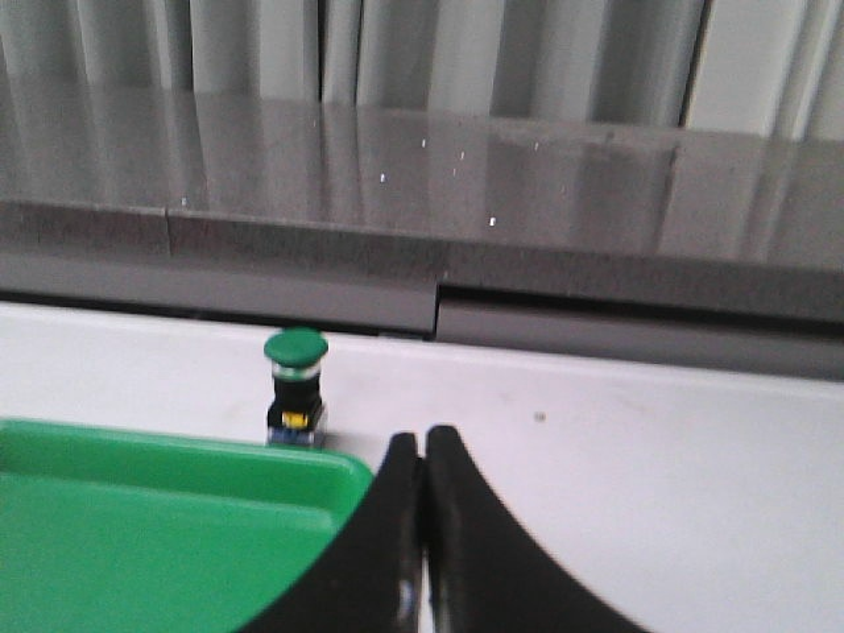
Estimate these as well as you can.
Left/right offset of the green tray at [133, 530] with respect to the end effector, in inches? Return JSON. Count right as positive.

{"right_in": -6}

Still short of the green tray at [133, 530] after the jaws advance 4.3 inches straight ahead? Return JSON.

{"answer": true}

